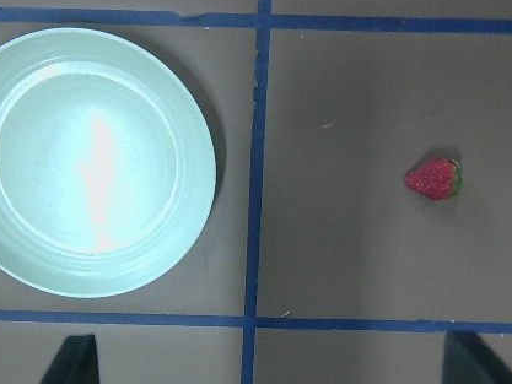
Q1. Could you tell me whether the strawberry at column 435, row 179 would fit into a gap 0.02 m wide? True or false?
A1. False

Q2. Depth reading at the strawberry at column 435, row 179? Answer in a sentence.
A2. The camera sees the strawberry at column 435, row 179 at a depth of 0.41 m.

